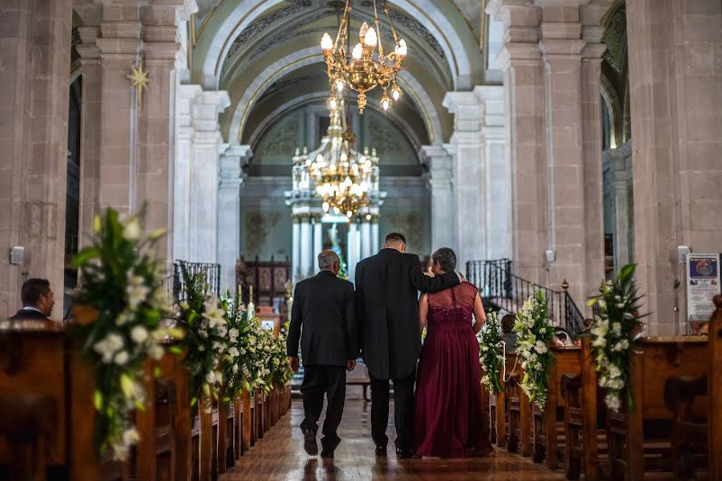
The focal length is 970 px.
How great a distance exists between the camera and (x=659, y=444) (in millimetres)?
6292

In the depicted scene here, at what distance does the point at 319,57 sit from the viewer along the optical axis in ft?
102

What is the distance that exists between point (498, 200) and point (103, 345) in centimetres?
2024

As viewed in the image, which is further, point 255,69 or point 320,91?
point 320,91

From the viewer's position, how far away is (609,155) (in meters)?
27.5

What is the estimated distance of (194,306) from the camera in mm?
6127

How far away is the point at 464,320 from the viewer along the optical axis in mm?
8430

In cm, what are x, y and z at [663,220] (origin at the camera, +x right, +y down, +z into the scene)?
(325, -21, 1042)

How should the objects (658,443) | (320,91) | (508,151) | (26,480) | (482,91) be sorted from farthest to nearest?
(320,91), (482,91), (508,151), (658,443), (26,480)

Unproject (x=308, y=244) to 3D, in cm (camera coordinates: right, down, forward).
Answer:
(-192, 16, 3565)

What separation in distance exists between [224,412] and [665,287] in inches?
203

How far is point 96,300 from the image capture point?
3835 mm

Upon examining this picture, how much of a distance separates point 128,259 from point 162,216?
39.6 ft

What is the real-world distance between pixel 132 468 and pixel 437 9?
781 inches

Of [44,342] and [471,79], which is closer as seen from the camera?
[44,342]

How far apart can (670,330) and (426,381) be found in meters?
3.38

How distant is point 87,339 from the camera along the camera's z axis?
3810mm

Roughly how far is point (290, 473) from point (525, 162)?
10890 mm

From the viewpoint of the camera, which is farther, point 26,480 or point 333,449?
point 333,449

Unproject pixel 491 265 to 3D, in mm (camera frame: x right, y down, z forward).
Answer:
(2970, 571, 22064)

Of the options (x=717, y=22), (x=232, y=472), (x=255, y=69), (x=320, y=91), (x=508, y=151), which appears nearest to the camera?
(x=232, y=472)

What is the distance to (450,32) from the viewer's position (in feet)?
78.5

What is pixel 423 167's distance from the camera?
36530mm
